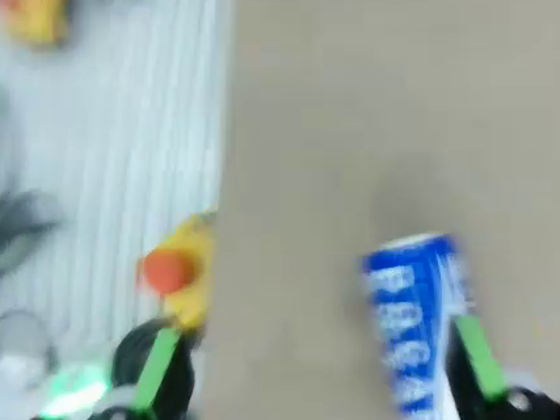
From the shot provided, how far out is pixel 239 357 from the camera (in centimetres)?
32.4

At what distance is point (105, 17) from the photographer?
50.9cm

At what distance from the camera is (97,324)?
0.491 metres

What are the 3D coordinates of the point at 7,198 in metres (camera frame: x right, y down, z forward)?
(-0.346, -0.010, 0.532)

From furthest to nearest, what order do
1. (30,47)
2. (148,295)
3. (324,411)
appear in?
(30,47) > (148,295) > (324,411)

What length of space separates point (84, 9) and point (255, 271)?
416 mm

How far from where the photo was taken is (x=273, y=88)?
1.066 ft

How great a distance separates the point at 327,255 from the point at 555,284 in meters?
0.156

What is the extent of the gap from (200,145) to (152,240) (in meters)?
0.111

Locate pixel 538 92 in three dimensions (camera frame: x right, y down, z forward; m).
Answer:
(0.175, -0.077, 0.279)

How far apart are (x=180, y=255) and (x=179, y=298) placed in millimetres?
56

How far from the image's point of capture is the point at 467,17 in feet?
0.960

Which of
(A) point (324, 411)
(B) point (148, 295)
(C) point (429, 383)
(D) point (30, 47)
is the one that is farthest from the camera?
(D) point (30, 47)

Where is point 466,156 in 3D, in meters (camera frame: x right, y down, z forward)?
(0.122, -0.034, 0.291)

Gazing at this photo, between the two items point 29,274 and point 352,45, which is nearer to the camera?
point 352,45

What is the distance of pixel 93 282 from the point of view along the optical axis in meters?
0.495

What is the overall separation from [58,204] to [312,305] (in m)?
0.351

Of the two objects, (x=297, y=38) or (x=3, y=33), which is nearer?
(x=297, y=38)

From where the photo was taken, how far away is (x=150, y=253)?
369 mm

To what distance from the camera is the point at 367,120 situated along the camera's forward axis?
1.011 feet

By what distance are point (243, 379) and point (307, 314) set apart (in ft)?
0.225

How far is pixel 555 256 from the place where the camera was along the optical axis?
0.274m

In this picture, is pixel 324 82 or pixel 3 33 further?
pixel 3 33
